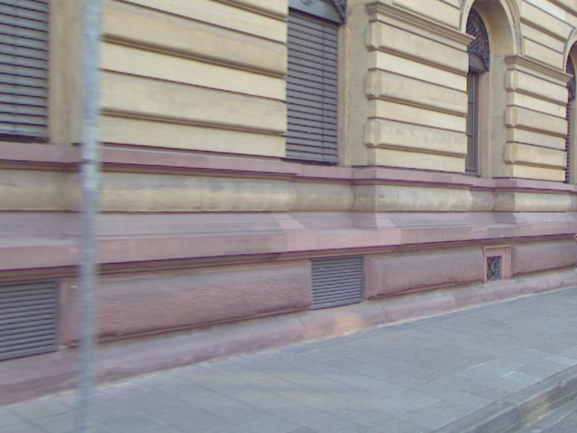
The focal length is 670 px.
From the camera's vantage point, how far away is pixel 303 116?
24.3ft

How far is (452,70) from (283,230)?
386 cm

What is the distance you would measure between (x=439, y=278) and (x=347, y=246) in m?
1.77

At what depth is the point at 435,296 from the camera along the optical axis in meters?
8.10

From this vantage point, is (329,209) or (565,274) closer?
(329,209)

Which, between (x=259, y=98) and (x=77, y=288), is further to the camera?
(x=259, y=98)

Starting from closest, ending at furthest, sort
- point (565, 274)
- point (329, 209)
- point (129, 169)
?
point (129, 169) < point (329, 209) < point (565, 274)

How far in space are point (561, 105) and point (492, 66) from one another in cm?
186

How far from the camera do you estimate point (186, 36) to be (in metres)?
5.71

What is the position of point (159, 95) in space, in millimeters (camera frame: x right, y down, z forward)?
(-1029, -943, 5519)

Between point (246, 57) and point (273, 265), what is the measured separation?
1847mm

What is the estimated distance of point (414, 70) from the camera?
808 centimetres

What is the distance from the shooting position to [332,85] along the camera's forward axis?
25.4 ft

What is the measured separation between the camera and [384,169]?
7524mm

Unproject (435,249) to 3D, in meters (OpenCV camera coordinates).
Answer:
(1.84, 0.39, 8.30)

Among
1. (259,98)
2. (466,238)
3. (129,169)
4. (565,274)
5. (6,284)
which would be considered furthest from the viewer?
(565,274)

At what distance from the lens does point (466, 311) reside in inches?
317

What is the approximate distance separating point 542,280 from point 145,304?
705 cm

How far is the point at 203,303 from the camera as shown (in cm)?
567

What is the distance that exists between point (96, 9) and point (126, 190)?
101 inches

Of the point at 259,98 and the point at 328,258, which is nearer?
the point at 259,98

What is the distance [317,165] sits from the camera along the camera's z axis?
23.9 ft

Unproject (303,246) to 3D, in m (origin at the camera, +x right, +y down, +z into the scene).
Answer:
(0.15, 0.28, 6.47)
